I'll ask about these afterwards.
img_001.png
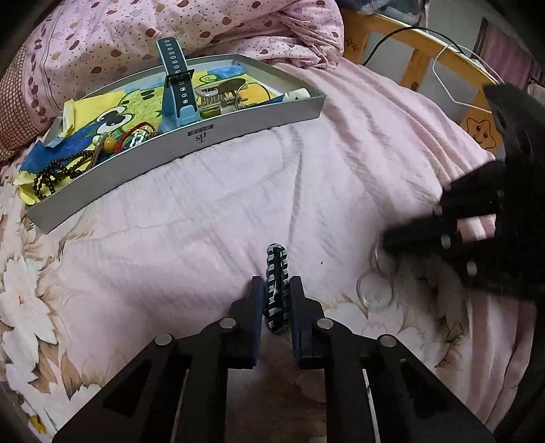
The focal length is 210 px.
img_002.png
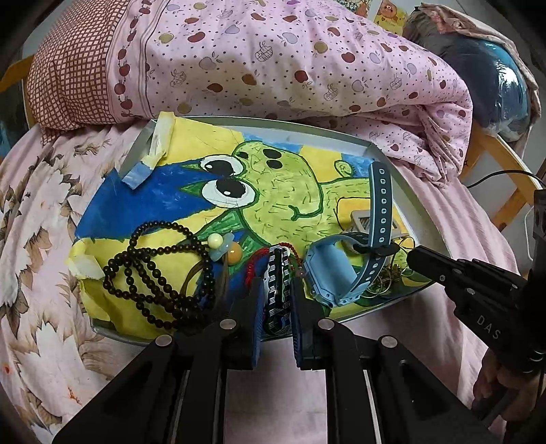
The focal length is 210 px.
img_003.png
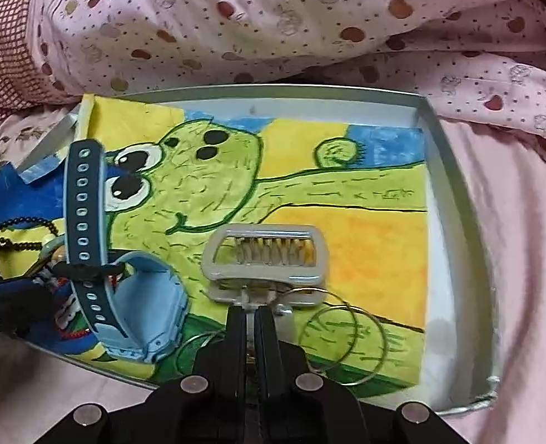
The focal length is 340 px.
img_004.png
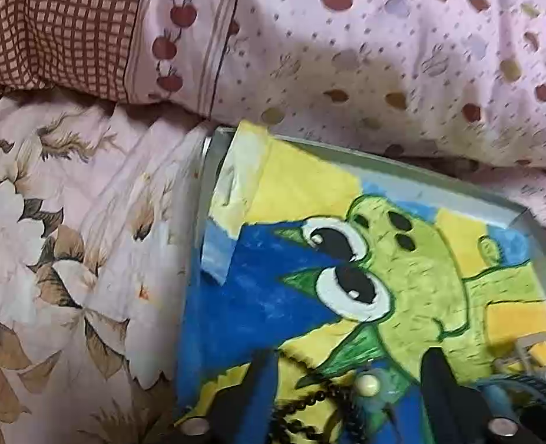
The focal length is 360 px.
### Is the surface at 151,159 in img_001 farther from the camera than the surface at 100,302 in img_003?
Yes.

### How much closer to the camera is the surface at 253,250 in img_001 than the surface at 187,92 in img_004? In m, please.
0.115 meters.

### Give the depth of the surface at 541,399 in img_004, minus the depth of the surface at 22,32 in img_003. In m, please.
-0.140 meters.

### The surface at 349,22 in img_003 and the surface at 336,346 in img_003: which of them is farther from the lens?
The surface at 349,22 in img_003.

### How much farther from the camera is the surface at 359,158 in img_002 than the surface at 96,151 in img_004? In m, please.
0.056 meters.

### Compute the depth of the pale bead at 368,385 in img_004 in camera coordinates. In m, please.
0.163 meters.

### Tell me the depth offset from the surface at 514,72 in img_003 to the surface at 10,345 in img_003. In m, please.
-0.071 meters.

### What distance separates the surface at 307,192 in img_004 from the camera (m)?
0.269 meters.

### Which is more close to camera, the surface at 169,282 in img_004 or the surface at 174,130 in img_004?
The surface at 169,282 in img_004.

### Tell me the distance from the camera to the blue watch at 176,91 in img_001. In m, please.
0.128 meters.

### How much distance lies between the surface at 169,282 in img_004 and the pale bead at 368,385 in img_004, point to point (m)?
0.119 meters.

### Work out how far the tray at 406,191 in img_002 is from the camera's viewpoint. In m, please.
0.258 meters.

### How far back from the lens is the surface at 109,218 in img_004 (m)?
0.209 meters.

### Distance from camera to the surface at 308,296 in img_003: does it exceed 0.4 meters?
No.

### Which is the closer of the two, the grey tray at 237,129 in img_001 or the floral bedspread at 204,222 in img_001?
The floral bedspread.

